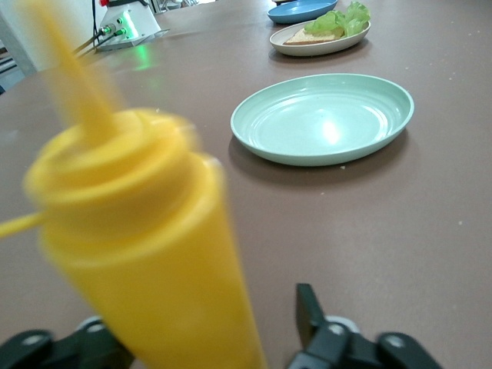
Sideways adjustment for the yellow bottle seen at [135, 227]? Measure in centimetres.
1.4 centimetres left.
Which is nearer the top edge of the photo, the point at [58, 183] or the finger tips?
The point at [58, 183].
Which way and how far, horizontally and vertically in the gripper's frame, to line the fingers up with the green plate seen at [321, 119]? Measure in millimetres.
102 millimetres right / 116 millimetres up.
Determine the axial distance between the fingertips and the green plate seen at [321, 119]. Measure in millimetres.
207 millimetres.
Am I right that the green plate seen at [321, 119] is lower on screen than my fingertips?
No.
